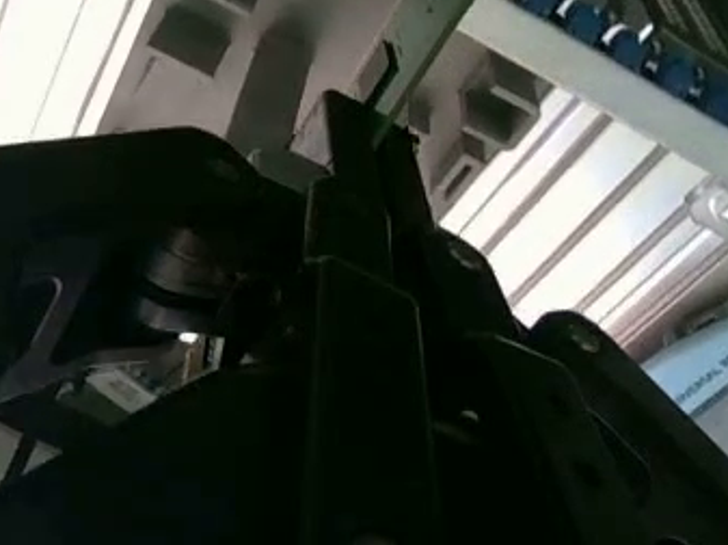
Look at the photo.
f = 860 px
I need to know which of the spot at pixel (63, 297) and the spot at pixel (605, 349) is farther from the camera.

Comparing the spot at pixel (605, 349) and the spot at pixel (63, 297), the more distant object is the spot at pixel (605, 349).

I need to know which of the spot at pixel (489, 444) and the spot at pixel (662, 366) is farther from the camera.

Comparing the spot at pixel (662, 366) and the spot at pixel (489, 444), the more distant object is the spot at pixel (662, 366).

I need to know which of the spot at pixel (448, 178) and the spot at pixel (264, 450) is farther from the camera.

Comparing the spot at pixel (264, 450) and the spot at pixel (448, 178), the more distant object is the spot at pixel (448, 178).

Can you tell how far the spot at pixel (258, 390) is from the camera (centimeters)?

The range from the camera to the spot at pixel (258, 390) is 8.6 centimeters.

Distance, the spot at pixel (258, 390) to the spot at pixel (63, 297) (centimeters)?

The spot at pixel (258, 390) and the spot at pixel (63, 297) are 2.9 centimeters apart.

